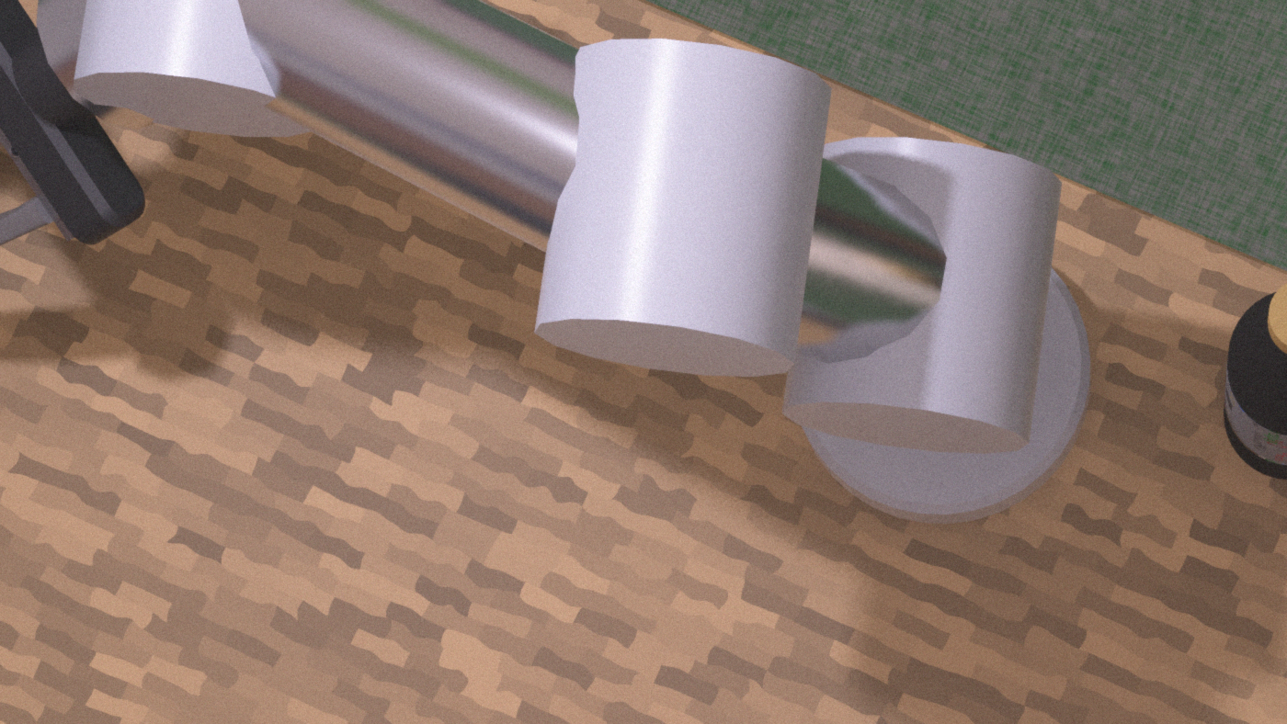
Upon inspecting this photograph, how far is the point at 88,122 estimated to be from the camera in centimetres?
198.8

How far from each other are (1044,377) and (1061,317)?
0.028m

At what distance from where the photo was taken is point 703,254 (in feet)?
5.777

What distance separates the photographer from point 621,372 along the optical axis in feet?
6.951

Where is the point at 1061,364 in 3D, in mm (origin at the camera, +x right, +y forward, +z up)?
(187, 2061, -1)

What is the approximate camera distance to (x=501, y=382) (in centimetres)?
212.4

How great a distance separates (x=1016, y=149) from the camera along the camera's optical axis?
2.893 m

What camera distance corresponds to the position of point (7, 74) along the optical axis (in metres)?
1.969

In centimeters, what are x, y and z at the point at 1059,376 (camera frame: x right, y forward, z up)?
(18.6, 206.0, -0.6)

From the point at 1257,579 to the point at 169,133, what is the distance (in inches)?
21.54

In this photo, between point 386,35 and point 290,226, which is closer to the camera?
point 386,35

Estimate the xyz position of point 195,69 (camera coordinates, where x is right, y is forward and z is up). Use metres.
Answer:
(-0.180, 1.852, 0.118)

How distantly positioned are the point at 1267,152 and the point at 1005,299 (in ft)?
3.374

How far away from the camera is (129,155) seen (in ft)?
7.100

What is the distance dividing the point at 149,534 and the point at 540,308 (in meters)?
0.390

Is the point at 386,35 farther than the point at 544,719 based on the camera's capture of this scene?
No

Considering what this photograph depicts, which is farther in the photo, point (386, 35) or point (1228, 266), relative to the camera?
point (1228, 266)

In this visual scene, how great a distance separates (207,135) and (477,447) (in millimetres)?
199

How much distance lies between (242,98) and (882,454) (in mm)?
360

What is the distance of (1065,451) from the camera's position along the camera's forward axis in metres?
2.071

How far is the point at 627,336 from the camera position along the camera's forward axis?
5.875ft
